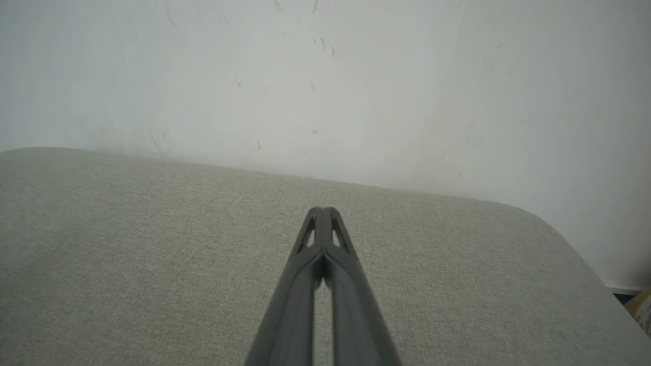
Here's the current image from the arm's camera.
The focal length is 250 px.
[INFO] the spot at (332, 203) depth (from camera): 371 millimetres.
[INFO] camera-to-spot at (508, 59) distance: 388 millimetres.
[INFO] depth reading for the spot at (286, 28): 417 millimetres.
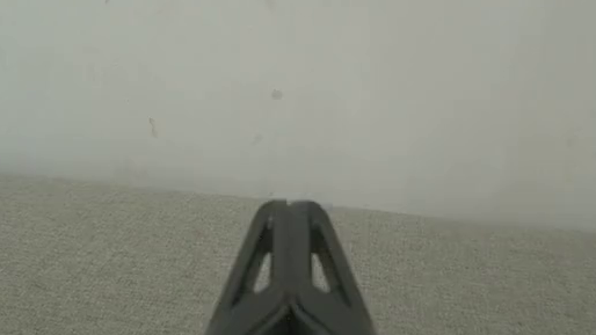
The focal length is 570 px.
[INFO] the spot at (118, 1) depth (from camera): 507 millimetres.
[INFO] camera-to-spot at (241, 57) distance: 512 millimetres.
[INFO] depth reading for the spot at (7, 282): 330 millimetres.
